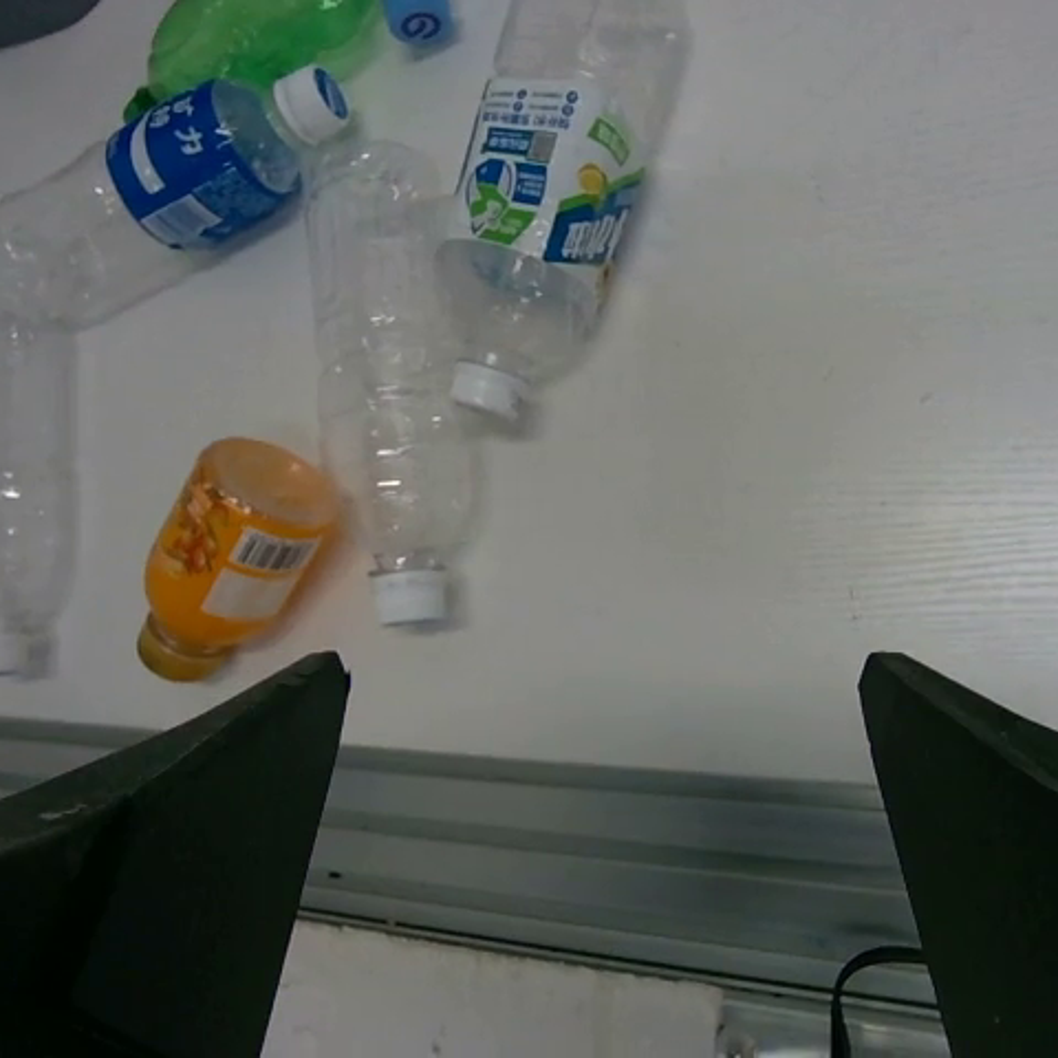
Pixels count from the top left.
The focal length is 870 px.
Going by the picture alone, is the green bottle at (250, 42) up or down from the orange bottle at (254, 516)? Select one.
[A] up
[B] down
Answer:
A
I need to know whether the orange bottle at (254, 516) is too wide for fingers that open to 10 cm. Is it?
[A] Yes
[B] No
Answer:
B
